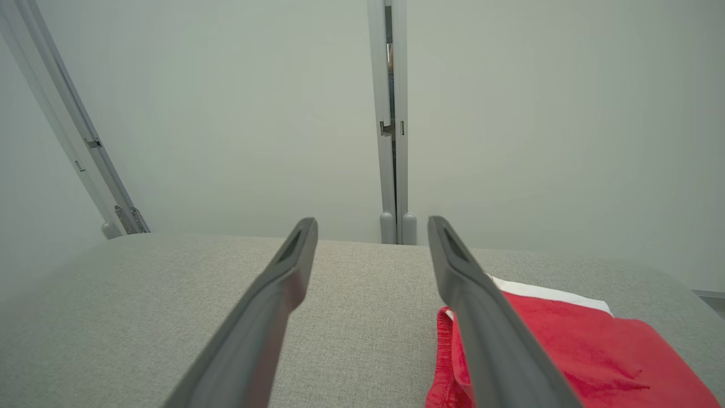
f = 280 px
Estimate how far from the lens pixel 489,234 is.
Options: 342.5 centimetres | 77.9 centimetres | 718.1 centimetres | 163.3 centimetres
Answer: 77.9 centimetres
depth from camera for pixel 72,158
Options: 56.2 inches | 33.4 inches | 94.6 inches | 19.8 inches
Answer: 33.4 inches
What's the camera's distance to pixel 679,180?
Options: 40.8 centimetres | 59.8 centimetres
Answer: 59.8 centimetres
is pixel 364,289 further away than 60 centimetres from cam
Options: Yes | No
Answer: No
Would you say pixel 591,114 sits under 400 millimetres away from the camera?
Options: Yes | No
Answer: No
